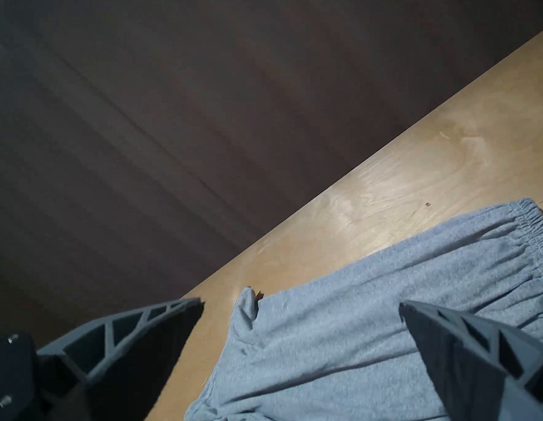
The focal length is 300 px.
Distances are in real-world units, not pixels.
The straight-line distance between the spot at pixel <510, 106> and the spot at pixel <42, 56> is 54 inches.
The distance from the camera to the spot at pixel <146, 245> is 57 inches.
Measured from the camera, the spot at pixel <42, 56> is 39 inches away.
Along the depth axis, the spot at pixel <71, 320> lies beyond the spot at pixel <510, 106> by 64 inches.
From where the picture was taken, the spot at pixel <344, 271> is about 13 inches away.
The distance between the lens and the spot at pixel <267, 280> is 18 inches.
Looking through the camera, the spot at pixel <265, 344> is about 14 inches away.
